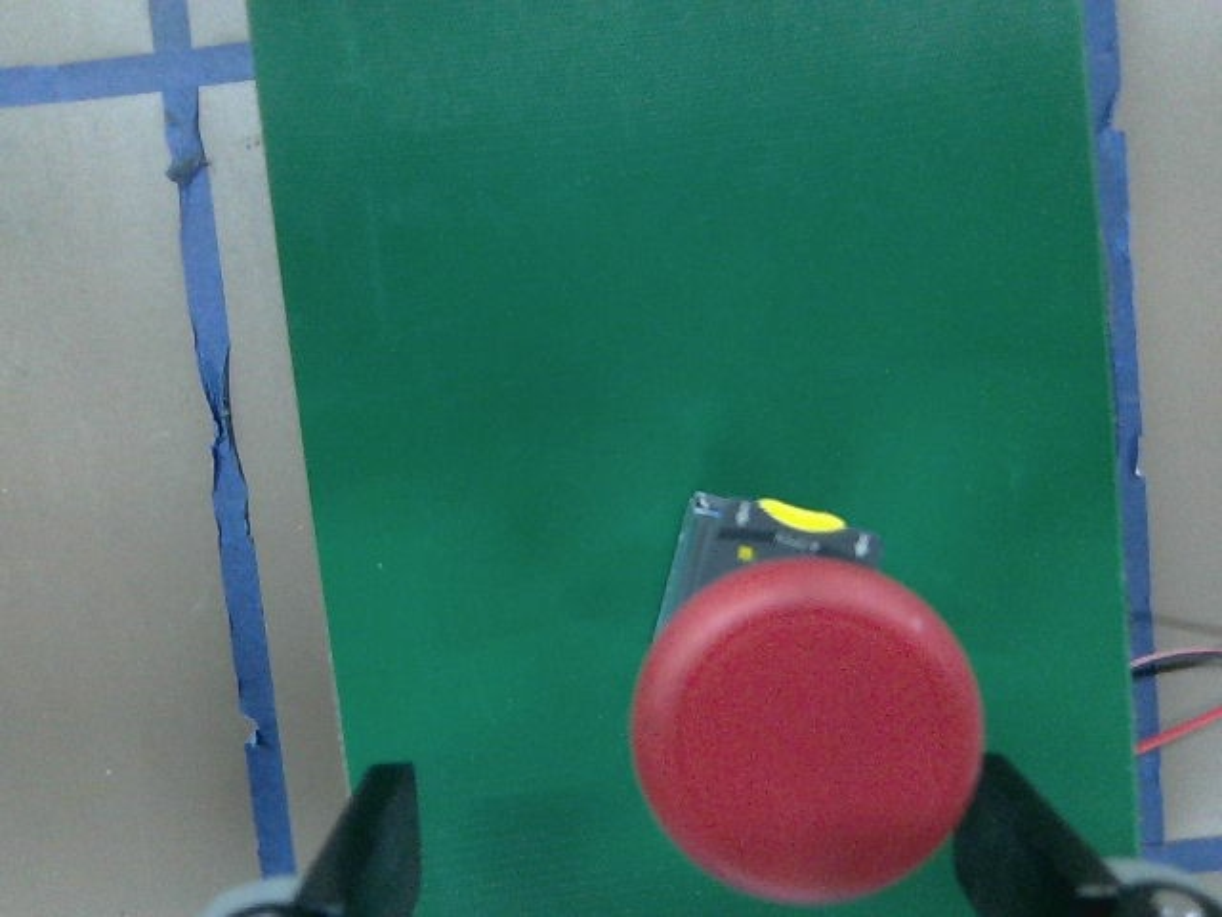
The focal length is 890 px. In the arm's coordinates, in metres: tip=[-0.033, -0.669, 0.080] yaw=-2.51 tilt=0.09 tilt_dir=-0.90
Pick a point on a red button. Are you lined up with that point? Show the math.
Red button: pixel (808, 726)
Spot straight below the gripper: (680, 778)
Gap right in the image ≈ 0.016 m
Gap up in the image ≈ 0.020 m
Image right, in the arm's axes = (cos(yaw), sin(yaw)) = (cos(-2.51), sin(-2.51)) = (-0.807, -0.590)
Image up, in the arm's axes = (-sin(yaw), cos(yaw)) = (0.590, -0.807)
Move = gap right × image right + gap up × image up = 0.016 × (-0.807, -0.590) + 0.020 × (0.590, -0.807) = (-0.001, -0.026) m
Target = tip + move = (-0.033, -0.669) + (-0.001, -0.026) = (-0.034, -0.695) m
Distance to move = √((-0.001)² + (-0.026)²) = 0.026 m
Lined up (within 0.02 m)? 0.026 ≥ 0.02, so no
